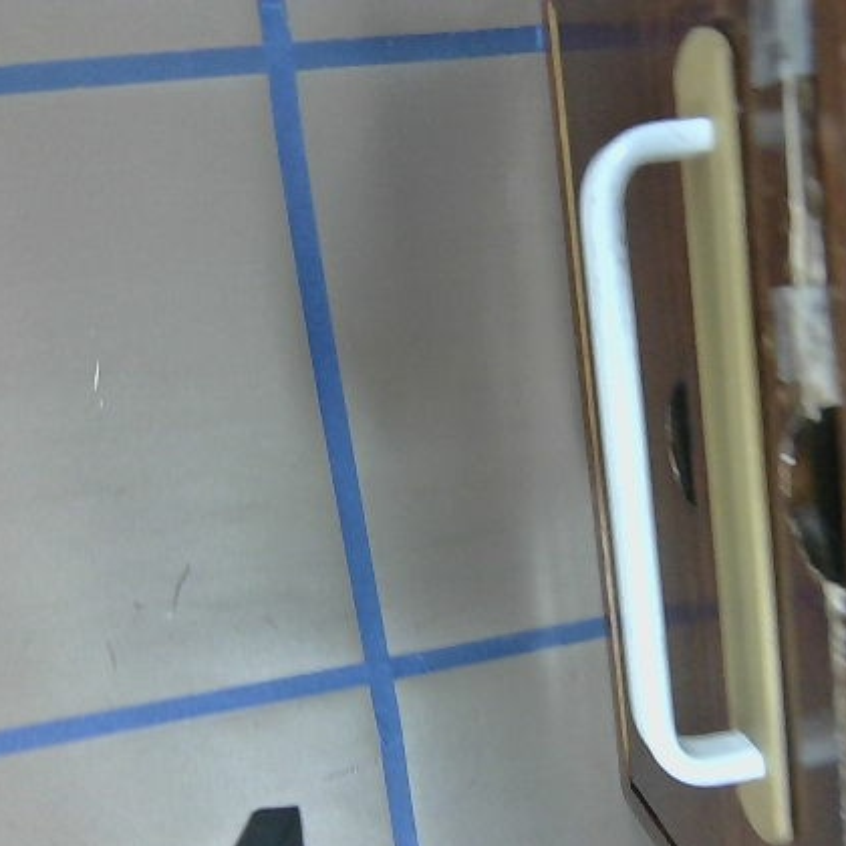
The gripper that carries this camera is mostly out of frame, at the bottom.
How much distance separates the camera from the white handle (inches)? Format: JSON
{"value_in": 9.5}
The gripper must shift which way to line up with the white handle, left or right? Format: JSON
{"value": "right"}
